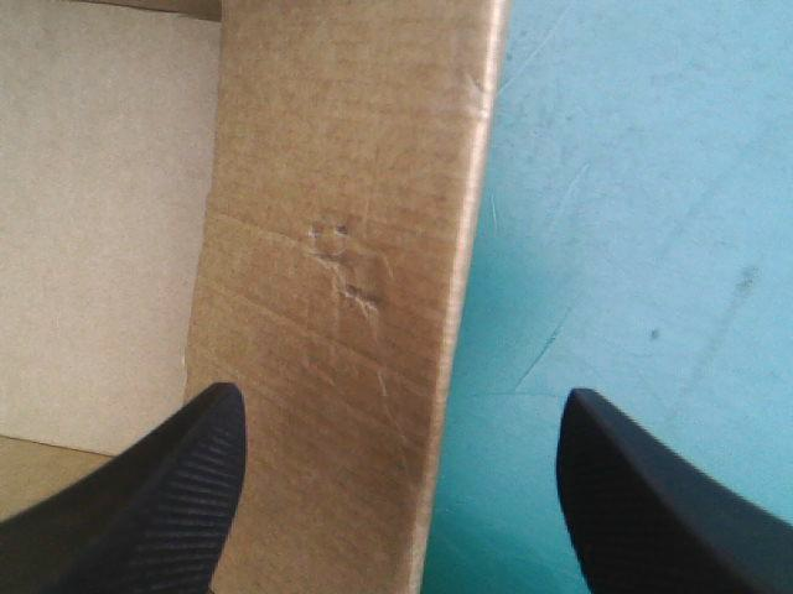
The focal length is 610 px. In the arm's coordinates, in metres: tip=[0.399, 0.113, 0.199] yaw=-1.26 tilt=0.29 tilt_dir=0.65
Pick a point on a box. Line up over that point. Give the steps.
Box: at (180, 316)
Spot straight below the gripper: (427, 325)
Offset right in the image: about -0.098 m
Offset up in the image: about 0.000 m
Image right, in the arm's axes = (cos(yaw), sin(yaw)) = (cos(-1.26), sin(-1.26)) = (0.306, -0.952)
Image up, in the arm's axes = (-sin(yaw), cos(yaw)) = (0.952, 0.306)
Move = offset right * image right + offset up * image up = -0.098 * (0.306, -0.952) + 0.000 * (0.952, 0.306) = (-0.030, 0.093) m
Target = tip + move = (0.399, 0.113) + (-0.030, 0.093) = (0.369, 0.206) m
Length of the move = sqrt((-0.030)^2 + 0.093^2) = 0.098 m
Lined up already (within 0.02 m)? 0.098 >= 0.02, so no
